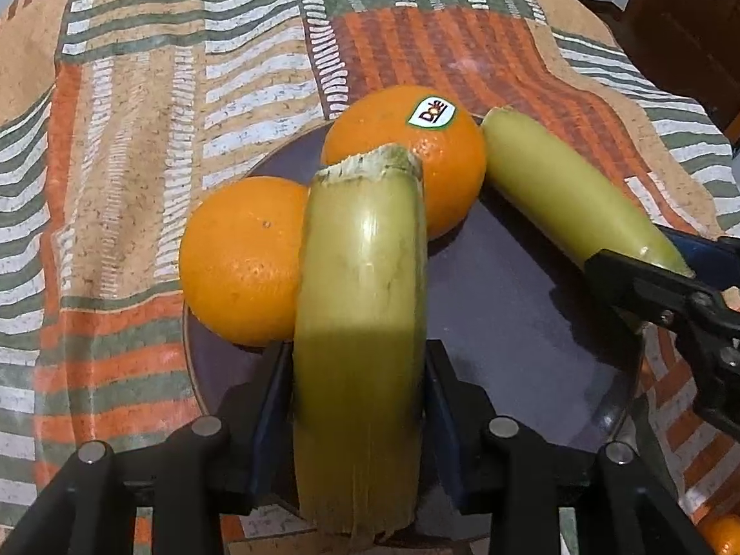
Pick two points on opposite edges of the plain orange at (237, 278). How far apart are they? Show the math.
Physical size ≈ 5.8 cm
Opposite edges: (231, 342), (248, 177)
Size in pixels = √((248 − 231)² + (342 − 177)²) = 166 px
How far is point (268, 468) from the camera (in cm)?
7.6
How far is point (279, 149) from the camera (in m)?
0.179
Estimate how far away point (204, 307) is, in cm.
12.4
